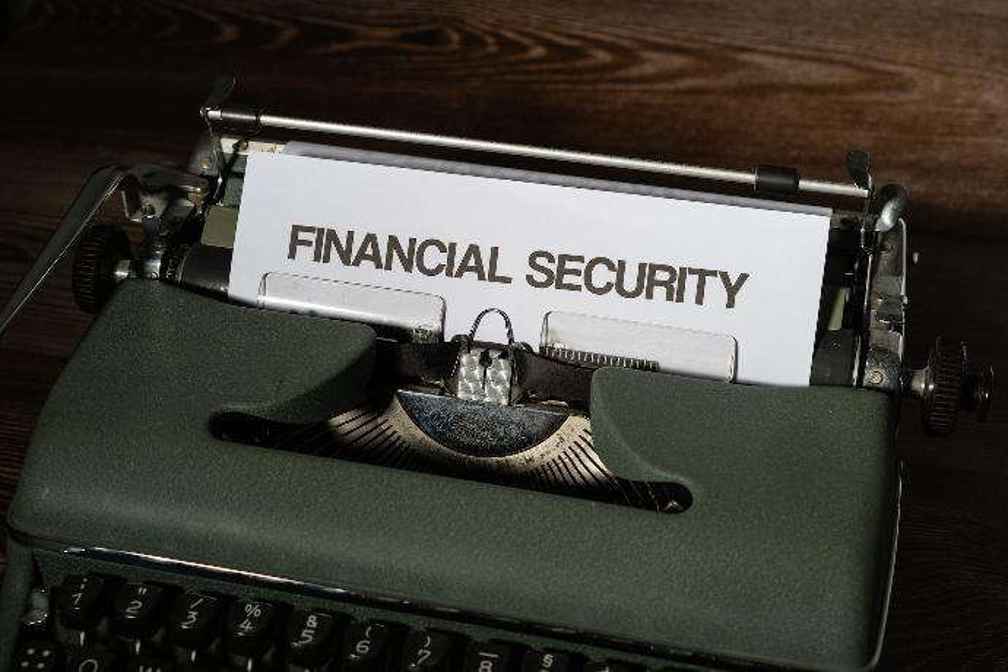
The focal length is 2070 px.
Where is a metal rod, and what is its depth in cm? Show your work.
Position in the image: (541, 151)
Opposite edges: (208, 116), (862, 192)
Size in the image = √((862 - 208)² + (192 - 116)²) = 658 px
True size ≈ 24.1 cm
Distance = focal length · true size / size in the image = 2070 · 24.1 / 658 = 75.8 cm
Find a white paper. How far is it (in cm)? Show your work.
Position in the image: (554, 233)
Opposite edges: (243, 211), (817, 289)
Size in the image = √((817 - 243)² + (289 - 211)²) = 579 px
True size ≈ 20.9 cm
Distance = focal length · true size / size in the image = 2070 · 20.9 / 579 = 74.7 cm
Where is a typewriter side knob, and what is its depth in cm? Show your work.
Position in the image: (948, 387)
Opposite edges: (944, 436), (954, 342)
Size in the image = √((954 - 944)² + (436 - 342)²) = 95 px
True size ≈ 3.3 cm
Distance = focal length · true size / size in the image = 2070 · 3.3 / 95 = 71.9 cm
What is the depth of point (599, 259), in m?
0.747
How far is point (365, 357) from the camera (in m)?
0.745
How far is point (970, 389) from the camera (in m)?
0.743
